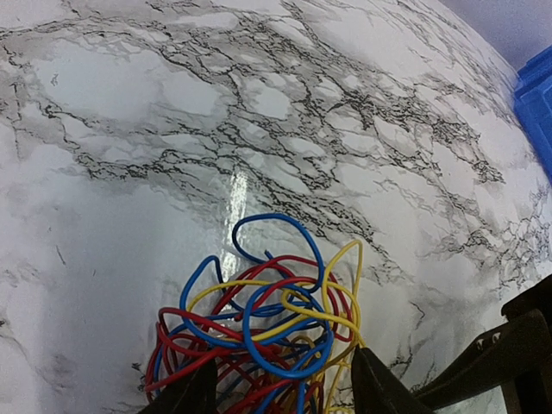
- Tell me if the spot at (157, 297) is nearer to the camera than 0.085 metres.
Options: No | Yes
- No
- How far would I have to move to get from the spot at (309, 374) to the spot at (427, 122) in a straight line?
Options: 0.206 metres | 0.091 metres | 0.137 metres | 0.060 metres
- 0.206 metres
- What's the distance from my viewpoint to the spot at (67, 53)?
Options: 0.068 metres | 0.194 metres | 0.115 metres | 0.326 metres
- 0.115 metres
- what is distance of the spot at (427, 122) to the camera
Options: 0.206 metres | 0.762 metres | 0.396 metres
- 0.206 metres
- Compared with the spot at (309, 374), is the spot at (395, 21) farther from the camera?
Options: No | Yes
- Yes
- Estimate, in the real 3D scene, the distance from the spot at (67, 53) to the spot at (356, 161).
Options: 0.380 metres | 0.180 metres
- 0.180 metres
